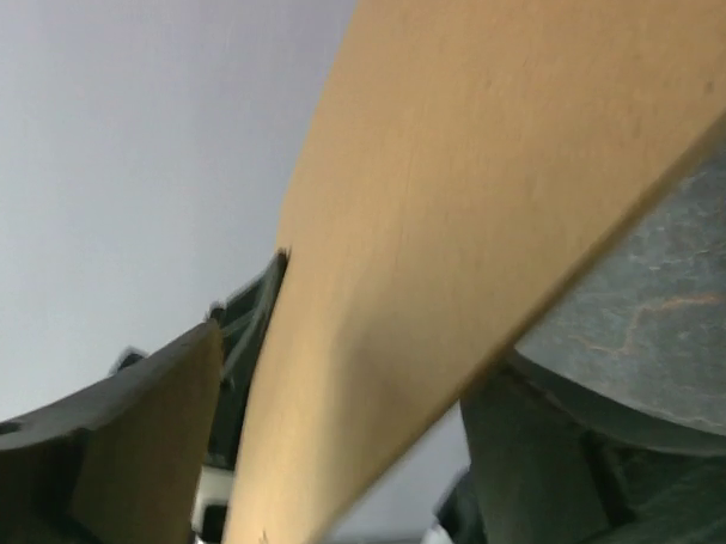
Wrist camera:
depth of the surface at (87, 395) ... 9.0 cm
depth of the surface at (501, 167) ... 10.3 cm
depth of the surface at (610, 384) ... 46.7 cm
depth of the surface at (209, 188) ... 64.9 cm
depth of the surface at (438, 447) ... 76.3 cm
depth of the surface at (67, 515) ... 6.3 cm
